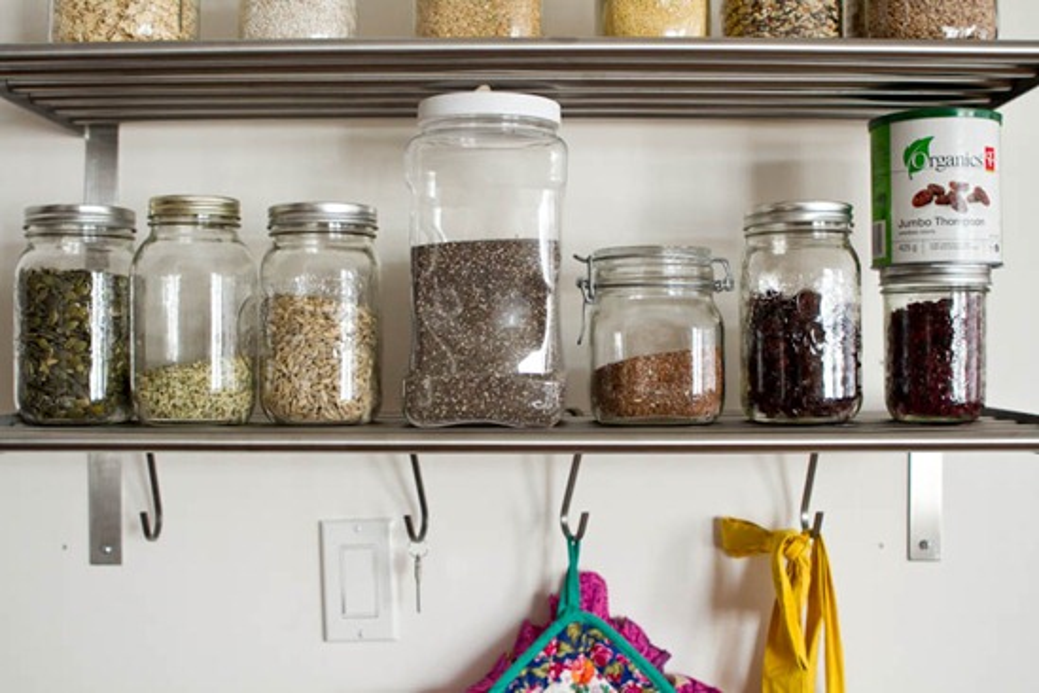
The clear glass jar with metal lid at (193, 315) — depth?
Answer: 1.32 meters
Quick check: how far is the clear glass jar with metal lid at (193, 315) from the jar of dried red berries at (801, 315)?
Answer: 0.48 meters
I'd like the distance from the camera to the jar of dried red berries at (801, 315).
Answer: 1.28 meters
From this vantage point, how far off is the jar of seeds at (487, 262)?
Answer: 1.27 meters
